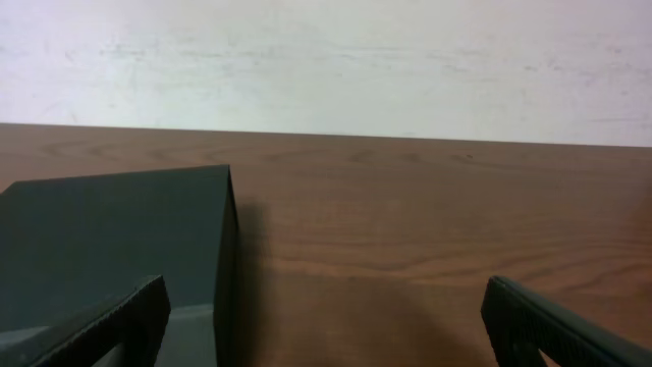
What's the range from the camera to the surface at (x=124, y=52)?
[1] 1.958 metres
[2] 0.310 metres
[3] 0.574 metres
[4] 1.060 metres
3
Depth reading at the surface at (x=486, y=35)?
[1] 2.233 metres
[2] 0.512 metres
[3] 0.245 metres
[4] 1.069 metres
2
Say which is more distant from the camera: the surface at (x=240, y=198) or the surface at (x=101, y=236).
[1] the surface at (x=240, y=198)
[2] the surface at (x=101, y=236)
1
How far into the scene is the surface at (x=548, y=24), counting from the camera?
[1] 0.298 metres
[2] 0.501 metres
2
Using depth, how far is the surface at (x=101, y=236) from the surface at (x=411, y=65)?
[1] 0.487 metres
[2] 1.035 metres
1
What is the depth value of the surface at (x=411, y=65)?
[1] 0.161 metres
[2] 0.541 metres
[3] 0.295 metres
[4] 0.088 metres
2
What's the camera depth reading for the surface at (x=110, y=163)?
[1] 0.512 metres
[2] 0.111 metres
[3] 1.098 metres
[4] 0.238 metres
1
